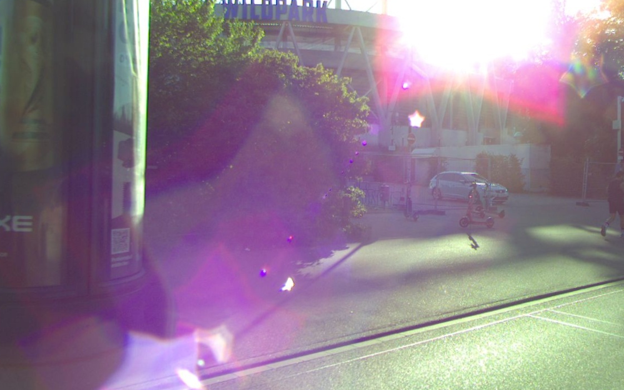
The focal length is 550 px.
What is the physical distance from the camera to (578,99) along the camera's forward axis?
4467 centimetres

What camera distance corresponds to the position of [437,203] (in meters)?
23.1

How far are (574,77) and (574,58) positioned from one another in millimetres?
1503

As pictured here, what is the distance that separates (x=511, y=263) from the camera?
9.19 m

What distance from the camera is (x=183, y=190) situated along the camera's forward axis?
10743 mm

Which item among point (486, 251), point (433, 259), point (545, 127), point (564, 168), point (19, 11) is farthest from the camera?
point (545, 127)

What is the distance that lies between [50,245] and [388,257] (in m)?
6.21

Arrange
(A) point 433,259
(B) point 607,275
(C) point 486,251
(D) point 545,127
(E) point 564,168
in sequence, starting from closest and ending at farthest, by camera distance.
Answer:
(B) point 607,275
(A) point 433,259
(C) point 486,251
(E) point 564,168
(D) point 545,127

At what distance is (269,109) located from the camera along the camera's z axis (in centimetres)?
1069

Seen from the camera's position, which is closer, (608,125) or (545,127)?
(608,125)

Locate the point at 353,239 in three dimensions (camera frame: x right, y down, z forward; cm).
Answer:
(89, 90, 1178)

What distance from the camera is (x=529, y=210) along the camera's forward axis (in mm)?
20531

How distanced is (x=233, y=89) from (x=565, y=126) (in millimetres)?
40417

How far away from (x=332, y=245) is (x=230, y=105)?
3230 mm

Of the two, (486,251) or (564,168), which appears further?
(564,168)

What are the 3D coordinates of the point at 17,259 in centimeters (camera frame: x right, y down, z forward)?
(-228, 47, 438)

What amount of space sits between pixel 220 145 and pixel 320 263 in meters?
3.45

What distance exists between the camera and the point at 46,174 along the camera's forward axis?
438cm

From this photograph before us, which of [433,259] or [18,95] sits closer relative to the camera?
[18,95]

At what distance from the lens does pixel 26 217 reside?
173 inches

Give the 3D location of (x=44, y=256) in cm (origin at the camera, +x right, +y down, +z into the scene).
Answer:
(-209, 46, 444)

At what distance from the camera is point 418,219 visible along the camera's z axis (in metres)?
16.3

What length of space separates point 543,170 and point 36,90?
3865 centimetres
